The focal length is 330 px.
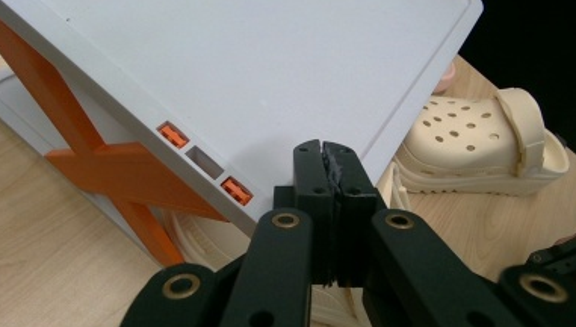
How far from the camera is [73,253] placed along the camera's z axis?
0.226 m

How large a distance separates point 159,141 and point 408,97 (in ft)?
0.360

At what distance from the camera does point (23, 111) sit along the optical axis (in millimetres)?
249

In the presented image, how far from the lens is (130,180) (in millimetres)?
151

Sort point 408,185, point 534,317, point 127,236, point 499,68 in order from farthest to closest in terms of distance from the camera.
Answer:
point 499,68
point 408,185
point 127,236
point 534,317

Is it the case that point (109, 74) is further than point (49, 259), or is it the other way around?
point (49, 259)

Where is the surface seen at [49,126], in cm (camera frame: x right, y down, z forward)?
(-18.2, -2.8, 24.9)

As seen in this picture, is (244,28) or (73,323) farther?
(73,323)

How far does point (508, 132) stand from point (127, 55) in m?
0.345

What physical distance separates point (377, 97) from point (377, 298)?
0.094m

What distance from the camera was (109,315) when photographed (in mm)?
216

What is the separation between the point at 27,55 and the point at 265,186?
4.33 inches

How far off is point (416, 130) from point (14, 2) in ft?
0.963

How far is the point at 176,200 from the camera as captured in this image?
13.7 centimetres

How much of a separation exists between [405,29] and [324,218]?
0.144m

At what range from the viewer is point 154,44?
117mm

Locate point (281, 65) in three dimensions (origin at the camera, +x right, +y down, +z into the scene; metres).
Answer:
(-0.002, -0.040, 0.134)

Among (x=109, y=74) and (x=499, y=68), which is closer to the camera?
(x=109, y=74)

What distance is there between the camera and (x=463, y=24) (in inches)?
7.94

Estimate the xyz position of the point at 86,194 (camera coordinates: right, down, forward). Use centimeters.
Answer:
(-14.8, 2.3, 24.0)

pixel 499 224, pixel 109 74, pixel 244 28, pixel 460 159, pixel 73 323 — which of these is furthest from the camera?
pixel 499 224

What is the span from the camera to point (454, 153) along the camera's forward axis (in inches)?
12.40

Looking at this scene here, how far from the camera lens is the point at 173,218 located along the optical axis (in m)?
0.246
